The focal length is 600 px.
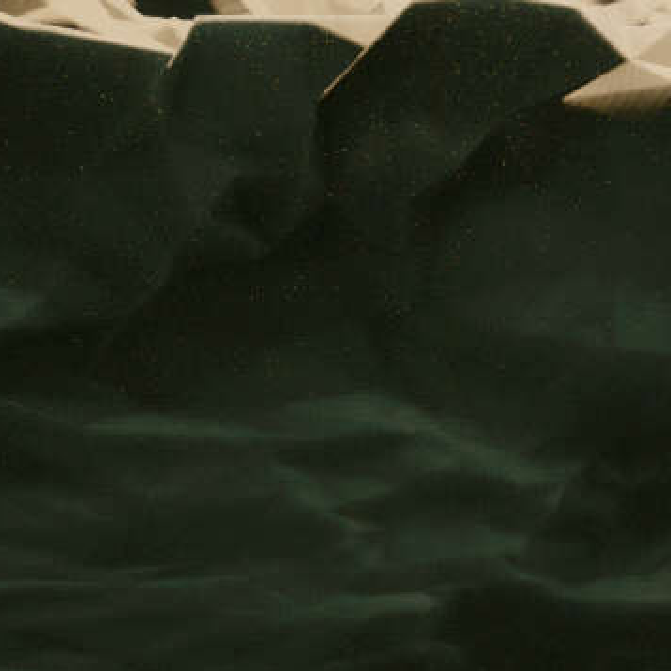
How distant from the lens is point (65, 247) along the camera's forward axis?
430cm

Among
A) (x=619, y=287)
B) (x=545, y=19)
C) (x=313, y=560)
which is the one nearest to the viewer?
(x=545, y=19)

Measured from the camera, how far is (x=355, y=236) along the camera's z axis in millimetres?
4304

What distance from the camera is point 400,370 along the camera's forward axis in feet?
16.2

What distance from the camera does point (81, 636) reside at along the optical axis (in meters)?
7.43

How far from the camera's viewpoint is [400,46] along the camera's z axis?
151 inches

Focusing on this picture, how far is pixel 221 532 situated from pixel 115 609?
2196 millimetres

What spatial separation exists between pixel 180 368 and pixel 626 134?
3.48m

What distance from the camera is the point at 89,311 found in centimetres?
463

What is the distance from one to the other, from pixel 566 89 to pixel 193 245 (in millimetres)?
2683

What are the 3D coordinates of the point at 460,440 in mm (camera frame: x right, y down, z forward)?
(1273, 1092, 6015)

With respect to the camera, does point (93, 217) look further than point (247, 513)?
No

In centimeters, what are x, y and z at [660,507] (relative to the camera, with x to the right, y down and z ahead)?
(355, 190, 633)

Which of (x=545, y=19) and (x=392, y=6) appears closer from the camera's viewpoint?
(x=545, y=19)

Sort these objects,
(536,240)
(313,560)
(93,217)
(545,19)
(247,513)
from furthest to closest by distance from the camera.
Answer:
(313,560), (247,513), (536,240), (93,217), (545,19)

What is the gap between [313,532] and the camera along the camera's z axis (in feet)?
22.7

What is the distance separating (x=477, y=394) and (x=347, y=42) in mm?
2990

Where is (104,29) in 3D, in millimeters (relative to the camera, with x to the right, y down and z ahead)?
(-3368, -4338, 9737)

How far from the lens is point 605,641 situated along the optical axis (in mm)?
8602

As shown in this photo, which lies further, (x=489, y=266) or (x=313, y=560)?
(x=313, y=560)

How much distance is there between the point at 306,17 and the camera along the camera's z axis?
3782 mm

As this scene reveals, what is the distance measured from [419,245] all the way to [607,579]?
6056 millimetres

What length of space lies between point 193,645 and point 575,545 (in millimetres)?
5740
